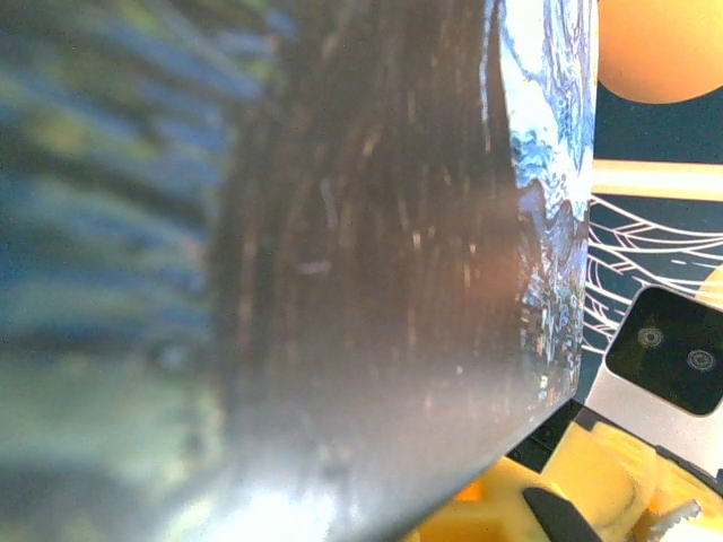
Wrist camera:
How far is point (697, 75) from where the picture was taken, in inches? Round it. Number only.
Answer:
20
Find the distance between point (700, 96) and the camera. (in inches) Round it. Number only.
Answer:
20
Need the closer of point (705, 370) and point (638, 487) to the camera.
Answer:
point (638, 487)
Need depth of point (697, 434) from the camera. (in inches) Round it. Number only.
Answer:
7
